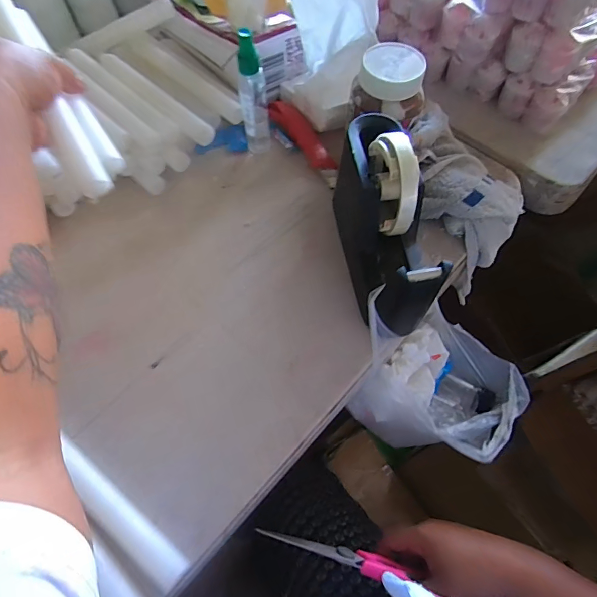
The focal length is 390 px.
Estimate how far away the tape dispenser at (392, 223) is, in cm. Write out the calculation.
Edge pixels: (357, 116), (416, 326)
Physical size ~ 20.0 cm
Size in pixels = sqrt((416 - 357)**2 + (326 - 116)**2) = 218 px
Depth = focal length * physical size / size in pixels = 390 * 20.0 / 218 = 35.8 cm
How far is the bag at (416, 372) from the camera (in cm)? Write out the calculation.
Edge pixels: (367, 370), (529, 403)
Physical size ~ 17.7 cm
Size in pixels = sqrt((529 - 367)**2 + (403 - 370)**2) = 165 px
Depth = focal length * physical size / size in pixels = 390 * 17.7 / 165 = 41.8 cm
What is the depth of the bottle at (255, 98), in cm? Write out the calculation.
Edge pixels: (246, 28), (258, 152)
Physical size ~ 13.7 cm
Size in pixels = sqrt((258 - 246)**2 + (152 - 28)**2) = 125 px
Depth = focal length * physical size / size in pixels = 390 * 13.7 / 125 = 42.7 cm
